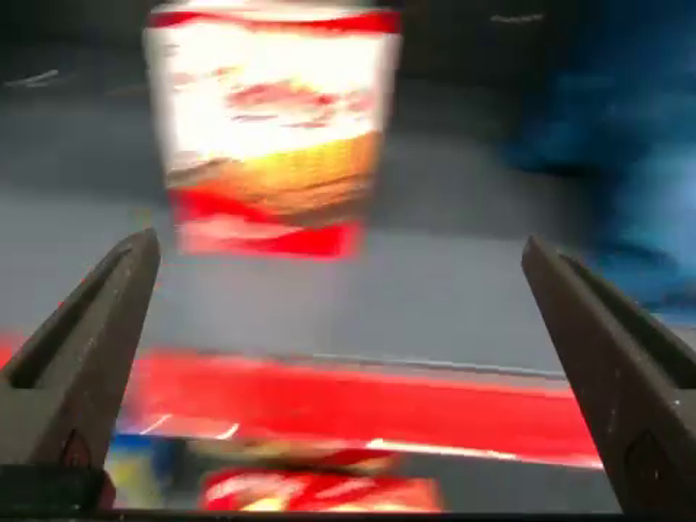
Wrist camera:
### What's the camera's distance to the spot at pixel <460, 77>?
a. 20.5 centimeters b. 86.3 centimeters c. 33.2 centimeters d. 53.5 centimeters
d

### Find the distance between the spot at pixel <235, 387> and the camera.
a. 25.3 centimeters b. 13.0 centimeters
a

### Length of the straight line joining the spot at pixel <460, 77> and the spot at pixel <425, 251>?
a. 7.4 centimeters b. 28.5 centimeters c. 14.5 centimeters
b

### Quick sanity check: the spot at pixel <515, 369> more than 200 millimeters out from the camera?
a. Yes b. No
a

